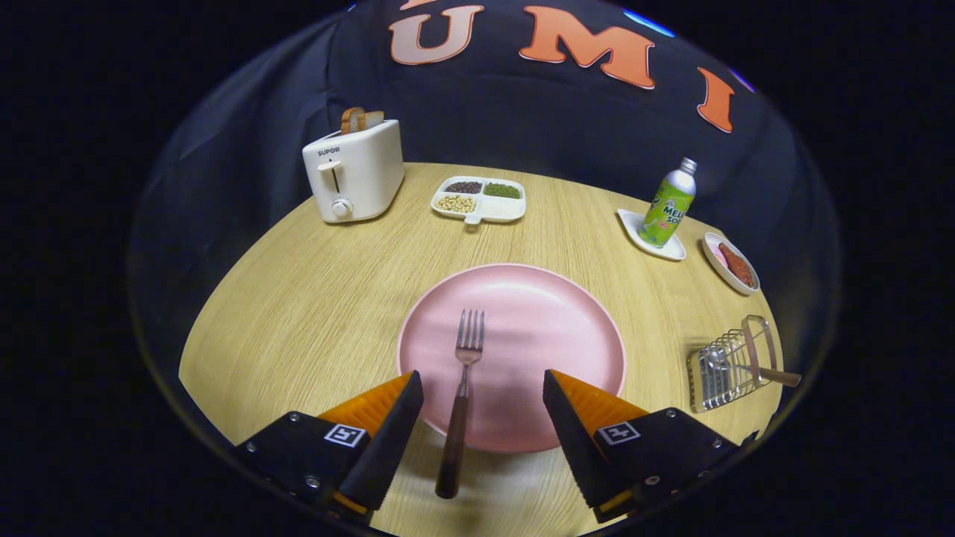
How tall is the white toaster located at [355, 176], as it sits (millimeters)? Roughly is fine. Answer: It's 153 mm tall.
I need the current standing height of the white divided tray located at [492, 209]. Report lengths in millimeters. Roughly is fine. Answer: It's 18 mm tall.
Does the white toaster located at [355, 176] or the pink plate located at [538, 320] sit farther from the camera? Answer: I'd go with the white toaster.
